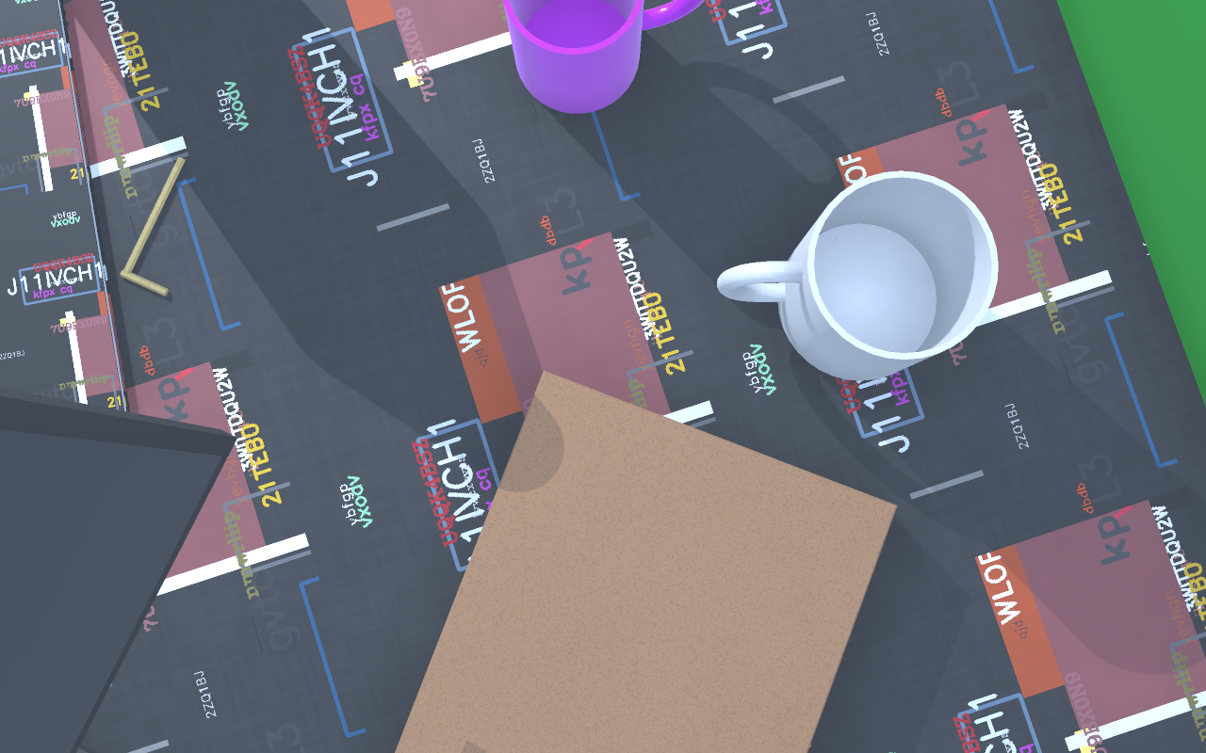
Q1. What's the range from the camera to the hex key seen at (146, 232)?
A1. 755 mm

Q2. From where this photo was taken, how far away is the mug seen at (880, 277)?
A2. 752 mm

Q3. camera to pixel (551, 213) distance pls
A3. 759 mm

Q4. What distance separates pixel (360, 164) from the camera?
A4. 762 mm

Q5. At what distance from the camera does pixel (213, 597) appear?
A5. 742 mm

